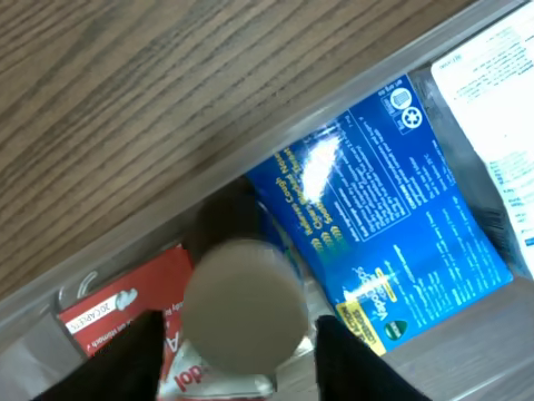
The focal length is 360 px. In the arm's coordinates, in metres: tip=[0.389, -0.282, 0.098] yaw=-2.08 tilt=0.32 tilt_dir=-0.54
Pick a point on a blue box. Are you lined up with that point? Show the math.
Blue box: pixel (356, 187)
Going straight down, the gripper lands at: (234, 329)
Offset right in the picture ≈ 0.053 m
Offset up in the picture ≈ 0.032 m
Picture right, in the arm's axes = (cos(yaw), sin(yaw)) = (cos(-2.08), sin(-2.08)) = (-0.487, -0.873)
Picture up, in the arm's axes = (-sin(yaw), cos(yaw)) = (0.873, -0.487)
Move = offset right × picture right + offset up × picture up = 0.053 × (-0.487, -0.873) + 0.032 × (0.873, -0.487) = (0.002, -0.062) m
Goal = tip + move = (0.389, -0.282) + (0.002, -0.062) = (0.391, -0.344) m
Length of the move = √(0.002² + (-0.062)²) = 0.062 m
Lined up (within 0.02 m)? 0.062 ≥ 0.02, so no
